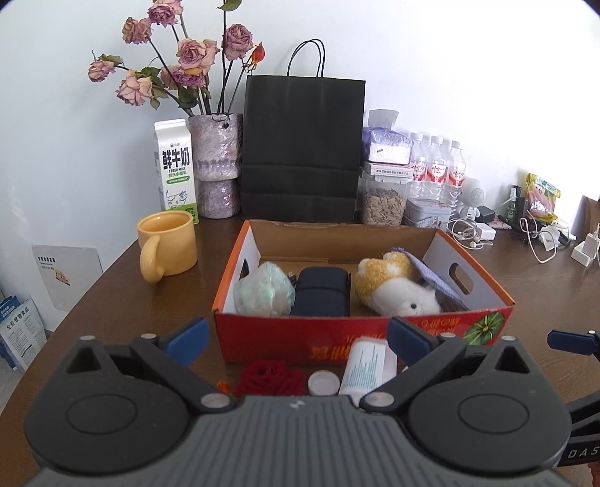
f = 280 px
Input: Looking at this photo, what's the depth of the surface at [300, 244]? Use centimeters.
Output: Maybe 44.7 cm.
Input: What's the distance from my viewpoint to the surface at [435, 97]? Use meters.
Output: Roughly 0.587 m.
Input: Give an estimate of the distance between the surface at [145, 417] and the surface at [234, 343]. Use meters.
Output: My estimate is 0.206 m.
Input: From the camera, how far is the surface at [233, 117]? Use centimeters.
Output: Its depth is about 53.0 cm.
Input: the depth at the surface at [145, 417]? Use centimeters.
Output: Maybe 4.7 cm.
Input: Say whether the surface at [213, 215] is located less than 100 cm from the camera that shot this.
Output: yes
